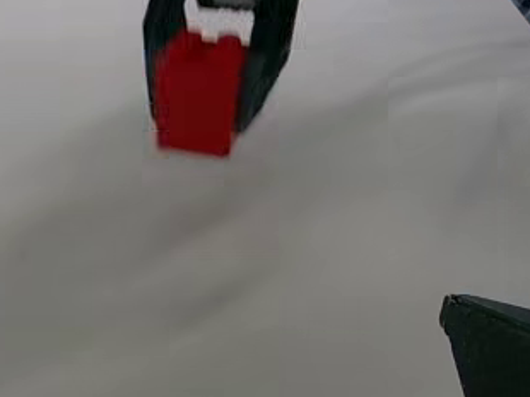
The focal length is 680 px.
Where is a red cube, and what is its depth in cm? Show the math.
Position in the image: (195, 94)
Edge pixels: (187, 151), (204, 37)
Apparent size = sqrt((204 - 187)**2 + (151 - 37)**2) = 115 px
Physical size ~ 4.6 cm
Distance = focal length * physical size / apparent size = 680 * 4.6 / 115 = 27.2 cm
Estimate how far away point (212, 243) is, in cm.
26.6
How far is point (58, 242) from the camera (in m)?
0.277
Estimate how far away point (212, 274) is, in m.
0.254
